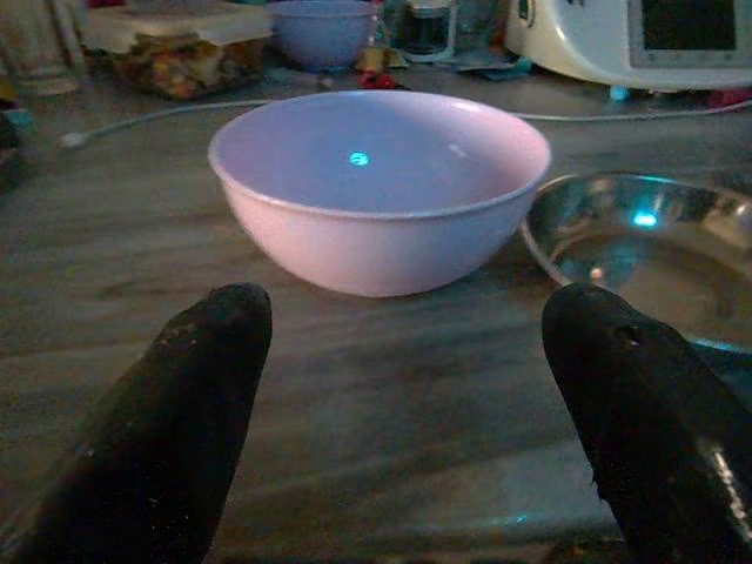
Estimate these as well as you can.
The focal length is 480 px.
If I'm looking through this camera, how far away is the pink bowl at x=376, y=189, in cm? 24.9 cm.
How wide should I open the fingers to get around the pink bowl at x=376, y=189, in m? 0.113 m.
